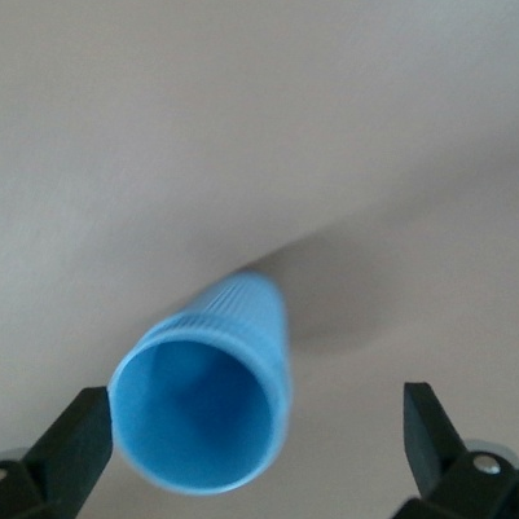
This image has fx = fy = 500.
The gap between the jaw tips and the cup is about 113 mm.
